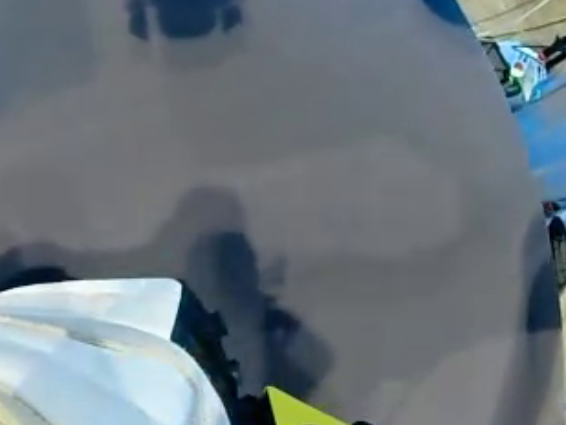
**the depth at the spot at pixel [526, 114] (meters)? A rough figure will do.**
Approximately 0.75m

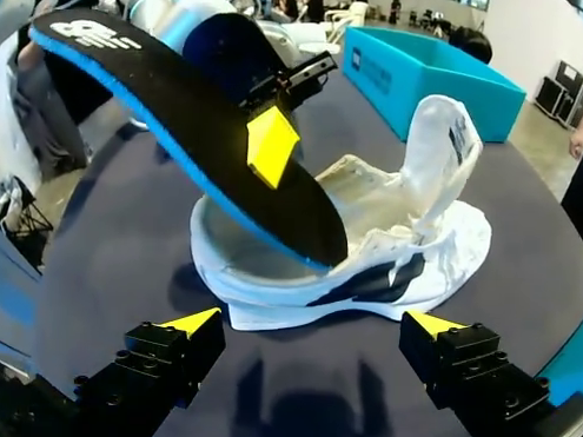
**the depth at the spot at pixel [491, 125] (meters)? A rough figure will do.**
Approximately 0.35m

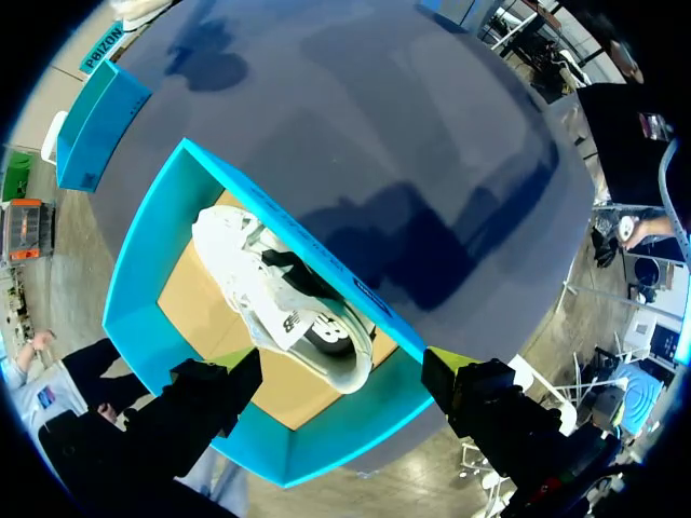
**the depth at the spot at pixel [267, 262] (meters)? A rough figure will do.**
Approximately 0.24m

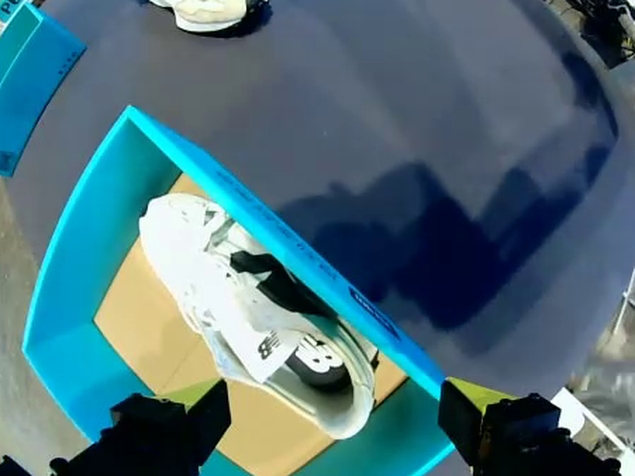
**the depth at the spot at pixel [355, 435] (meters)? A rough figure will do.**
Approximately 0.29m

